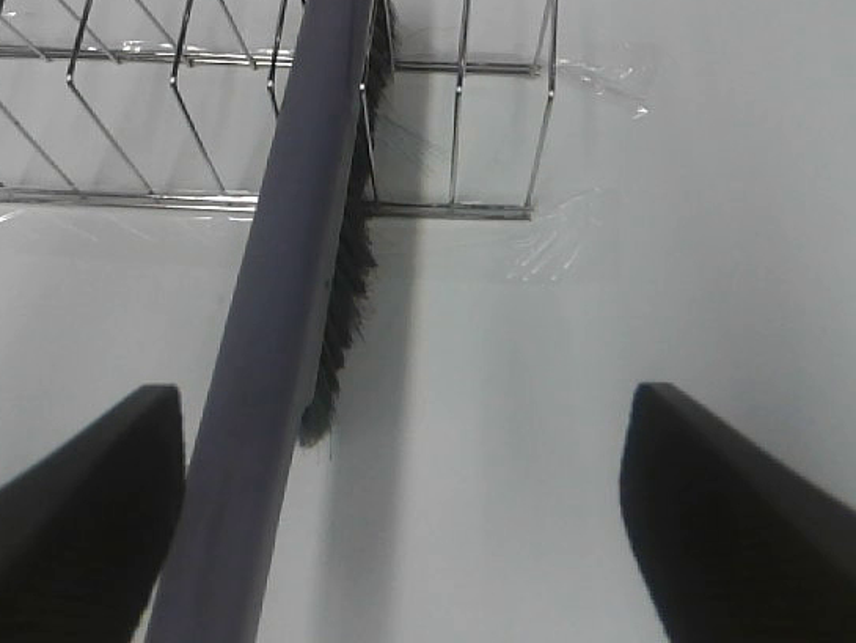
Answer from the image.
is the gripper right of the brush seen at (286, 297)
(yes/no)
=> Yes.
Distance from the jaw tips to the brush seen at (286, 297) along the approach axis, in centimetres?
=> About 12.8 cm, forward only.
